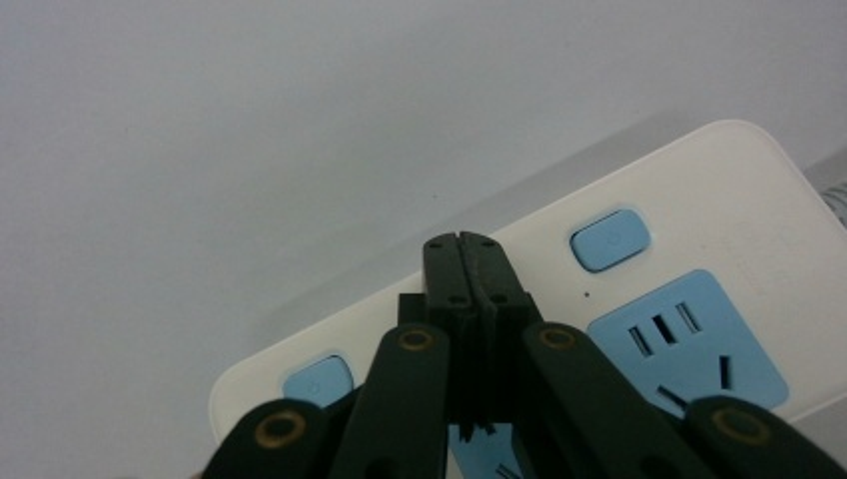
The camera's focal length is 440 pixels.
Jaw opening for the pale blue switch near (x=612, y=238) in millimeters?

12 mm

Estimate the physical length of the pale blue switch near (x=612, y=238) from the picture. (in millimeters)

19 mm

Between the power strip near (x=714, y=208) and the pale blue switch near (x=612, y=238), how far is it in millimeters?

27 mm

